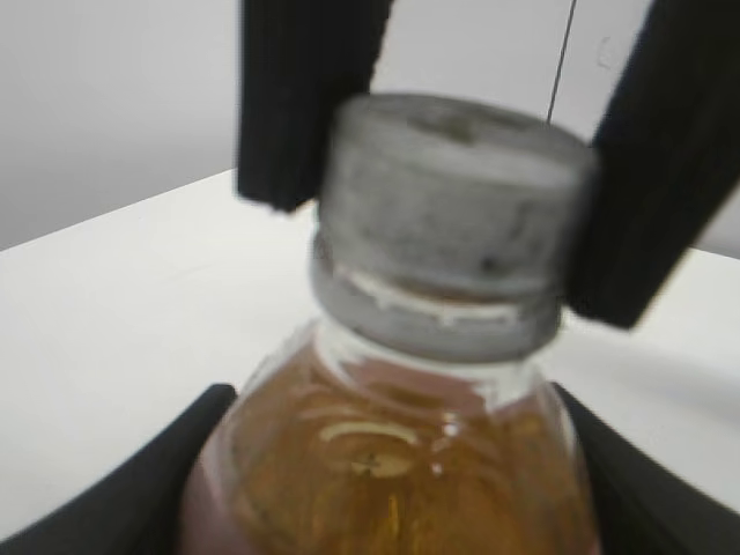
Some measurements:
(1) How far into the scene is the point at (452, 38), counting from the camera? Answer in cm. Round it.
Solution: 55 centimetres or so.
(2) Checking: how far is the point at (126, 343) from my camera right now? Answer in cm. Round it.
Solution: The depth is 31 centimetres.
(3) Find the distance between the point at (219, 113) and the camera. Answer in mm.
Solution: The point at (219, 113) sits about 659 millimetres away.
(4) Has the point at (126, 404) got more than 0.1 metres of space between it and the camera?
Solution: yes
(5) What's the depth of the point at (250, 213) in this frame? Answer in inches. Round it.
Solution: Roughly 19 inches from the viewpoint.
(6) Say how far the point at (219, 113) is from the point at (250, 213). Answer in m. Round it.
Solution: Best guess: 0.22 metres.
